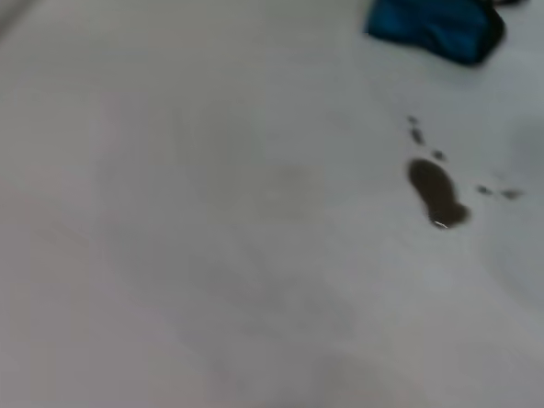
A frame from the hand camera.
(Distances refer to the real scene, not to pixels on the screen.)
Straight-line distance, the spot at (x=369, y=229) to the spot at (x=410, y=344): 8.3 centimeters.
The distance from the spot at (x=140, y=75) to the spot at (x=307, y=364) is 26.4 centimeters.
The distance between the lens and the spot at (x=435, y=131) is 45.1 centimeters.
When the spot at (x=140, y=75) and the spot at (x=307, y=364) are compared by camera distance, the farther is the spot at (x=140, y=75).
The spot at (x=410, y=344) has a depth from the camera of 35.8 centimeters.
